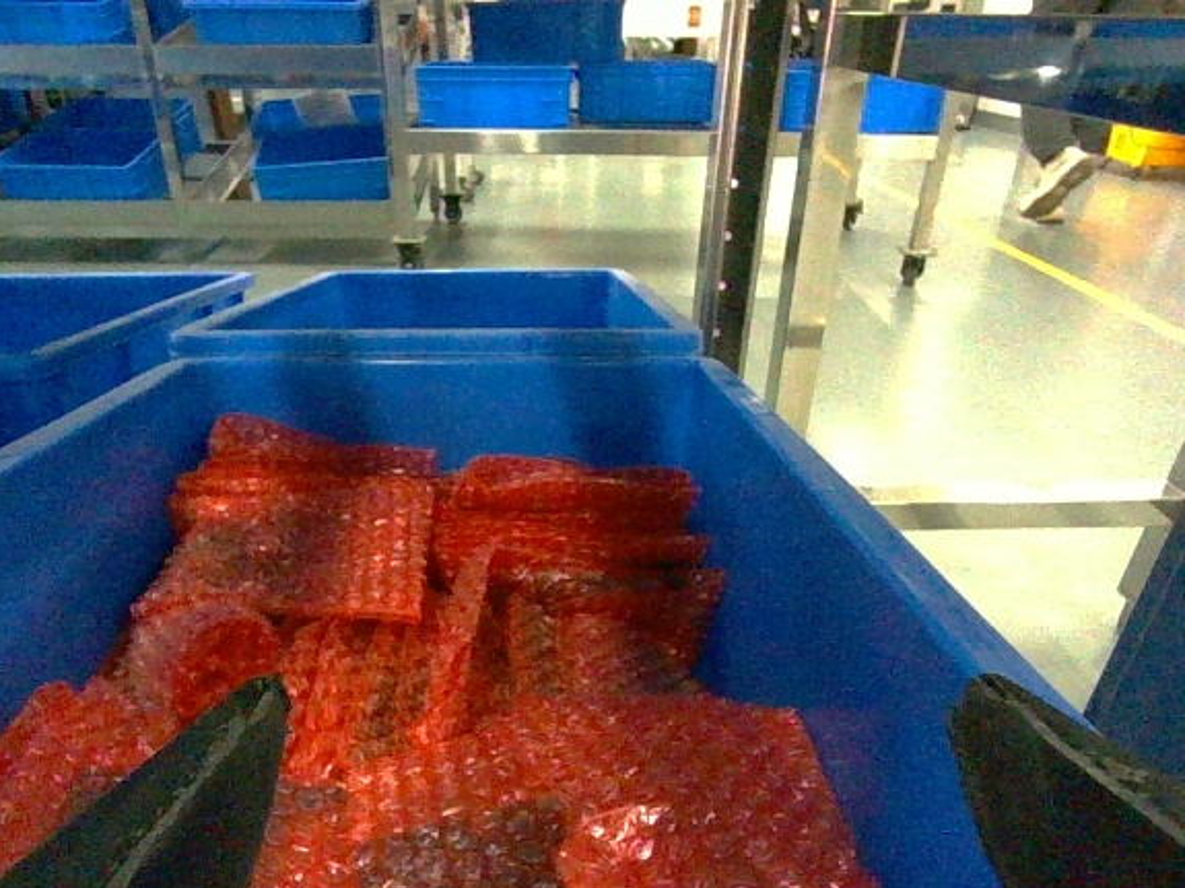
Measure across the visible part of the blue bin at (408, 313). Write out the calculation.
Actual size ~ 35.5 cm
Edges: (217, 313), (679, 313)
Size in pixels = 679 - 217 = 462 px
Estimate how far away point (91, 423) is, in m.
0.396
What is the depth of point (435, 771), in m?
0.275
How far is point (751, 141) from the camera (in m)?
0.718
